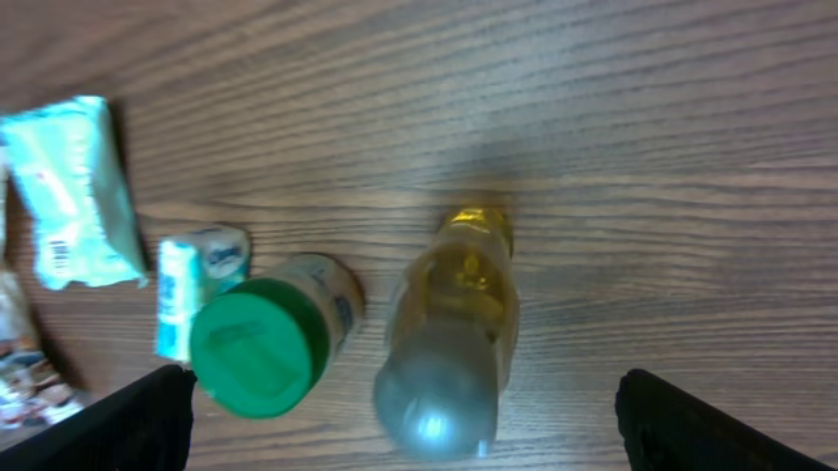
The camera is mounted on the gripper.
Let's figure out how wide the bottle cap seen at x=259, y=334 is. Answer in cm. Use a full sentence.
Measured across, the bottle cap seen at x=259, y=334 comes to 6.9 cm.
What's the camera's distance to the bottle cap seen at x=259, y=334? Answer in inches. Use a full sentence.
The bottle cap seen at x=259, y=334 sits 7.9 in from the camera.
